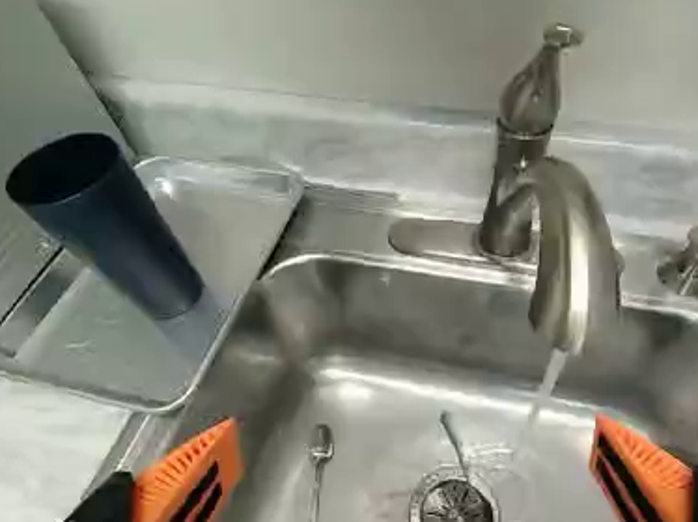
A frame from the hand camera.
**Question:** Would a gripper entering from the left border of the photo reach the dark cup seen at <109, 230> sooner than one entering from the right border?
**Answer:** Yes.

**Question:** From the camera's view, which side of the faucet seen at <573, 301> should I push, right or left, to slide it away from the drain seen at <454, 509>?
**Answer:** Left.

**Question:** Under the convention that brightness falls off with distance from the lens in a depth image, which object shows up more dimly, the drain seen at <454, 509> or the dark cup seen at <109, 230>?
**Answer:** The drain.

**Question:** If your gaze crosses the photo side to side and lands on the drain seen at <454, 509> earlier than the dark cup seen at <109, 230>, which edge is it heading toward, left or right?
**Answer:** Left.

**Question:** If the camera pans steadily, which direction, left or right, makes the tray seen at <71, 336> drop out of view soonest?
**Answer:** Right.

